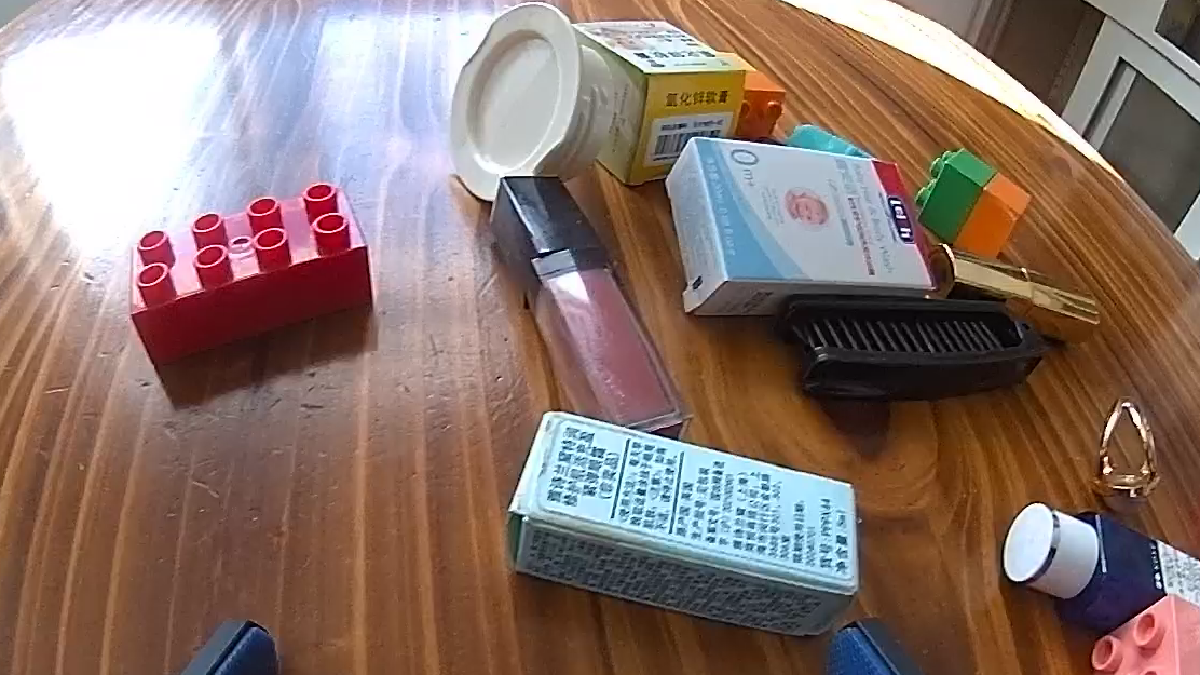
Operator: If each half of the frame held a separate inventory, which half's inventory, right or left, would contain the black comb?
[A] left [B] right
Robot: [B] right
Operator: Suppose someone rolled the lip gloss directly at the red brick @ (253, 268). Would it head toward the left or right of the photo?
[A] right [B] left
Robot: [B] left
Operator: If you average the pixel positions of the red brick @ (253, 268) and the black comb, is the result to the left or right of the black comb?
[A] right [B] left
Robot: [B] left
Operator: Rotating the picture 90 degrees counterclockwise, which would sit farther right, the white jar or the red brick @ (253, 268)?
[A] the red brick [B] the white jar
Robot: [A] the red brick
